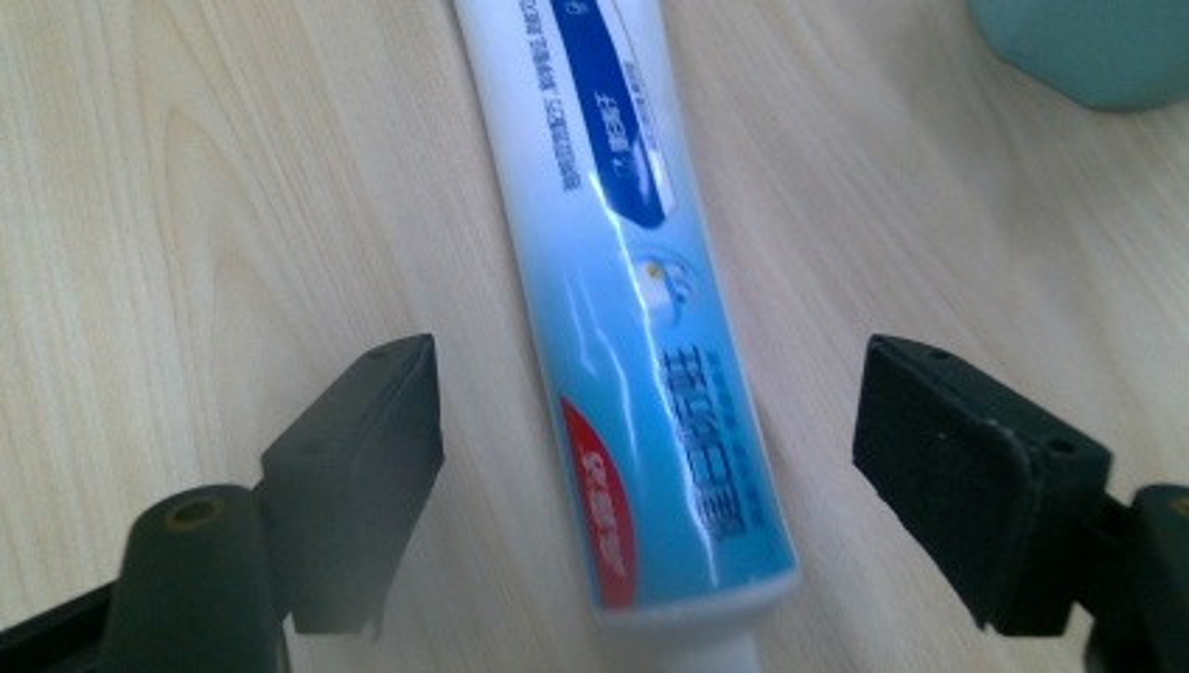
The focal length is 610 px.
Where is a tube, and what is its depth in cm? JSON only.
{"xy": [637, 337], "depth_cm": 10.8}
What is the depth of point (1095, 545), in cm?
6.5
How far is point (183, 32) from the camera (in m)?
0.159
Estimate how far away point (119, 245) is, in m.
0.145
